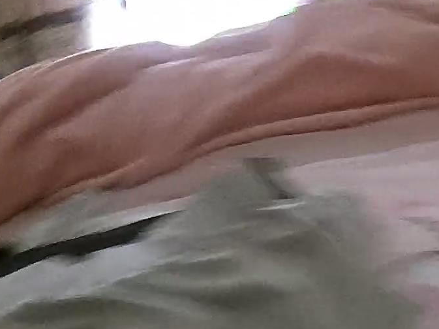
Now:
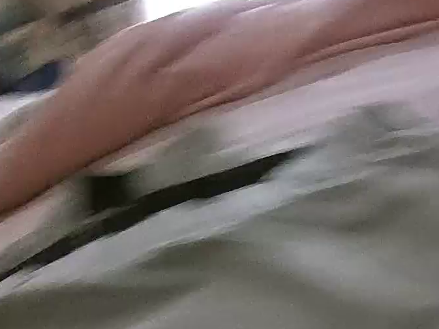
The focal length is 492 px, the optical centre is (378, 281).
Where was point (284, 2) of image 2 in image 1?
[208, 58]
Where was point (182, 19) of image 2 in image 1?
[83, 66]
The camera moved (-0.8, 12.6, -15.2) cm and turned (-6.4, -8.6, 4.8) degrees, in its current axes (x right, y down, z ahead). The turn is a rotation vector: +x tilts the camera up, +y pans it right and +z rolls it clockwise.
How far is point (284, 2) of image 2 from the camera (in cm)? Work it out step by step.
In image 1: (208, 58)
Lens distortion: too large to triangulate
Depth by eye ~ 72.1 cm
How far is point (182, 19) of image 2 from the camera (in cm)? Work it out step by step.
In image 1: (83, 66)
Lens distortion: too large to triangulate
Depth by eye ~ 66.8 cm
